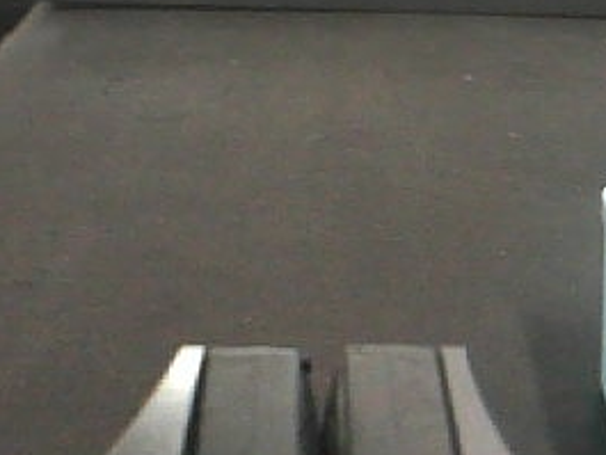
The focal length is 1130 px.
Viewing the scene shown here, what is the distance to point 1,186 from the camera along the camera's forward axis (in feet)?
2.283

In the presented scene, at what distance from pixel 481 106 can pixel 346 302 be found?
28.3 centimetres

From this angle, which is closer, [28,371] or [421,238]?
[28,371]

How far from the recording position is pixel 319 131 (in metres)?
0.774

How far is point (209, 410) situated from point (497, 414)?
0.418 m

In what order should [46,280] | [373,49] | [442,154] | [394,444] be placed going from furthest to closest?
[373,49] → [442,154] → [46,280] → [394,444]

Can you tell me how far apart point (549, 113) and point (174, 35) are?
0.325m

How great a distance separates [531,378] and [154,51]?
490mm

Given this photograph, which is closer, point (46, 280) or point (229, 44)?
point (46, 280)

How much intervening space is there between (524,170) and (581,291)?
0.145 m

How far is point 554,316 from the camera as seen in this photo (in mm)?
576

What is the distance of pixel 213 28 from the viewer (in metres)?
0.953

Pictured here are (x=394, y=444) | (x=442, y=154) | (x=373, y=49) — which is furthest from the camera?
(x=373, y=49)

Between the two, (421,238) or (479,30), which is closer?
(421,238)

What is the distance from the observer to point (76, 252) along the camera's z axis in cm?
62.7

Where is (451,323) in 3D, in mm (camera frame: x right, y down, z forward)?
(74, 47, 570)

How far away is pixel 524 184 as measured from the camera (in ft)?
2.316

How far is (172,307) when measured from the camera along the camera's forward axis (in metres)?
0.579

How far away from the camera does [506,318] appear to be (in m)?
0.574

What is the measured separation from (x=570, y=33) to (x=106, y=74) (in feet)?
1.308

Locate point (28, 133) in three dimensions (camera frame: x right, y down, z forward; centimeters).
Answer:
(-18.7, -6.4, 76.7)

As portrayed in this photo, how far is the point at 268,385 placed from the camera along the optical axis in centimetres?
10.6

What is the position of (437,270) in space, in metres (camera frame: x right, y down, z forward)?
(0.073, 0.023, 0.615)
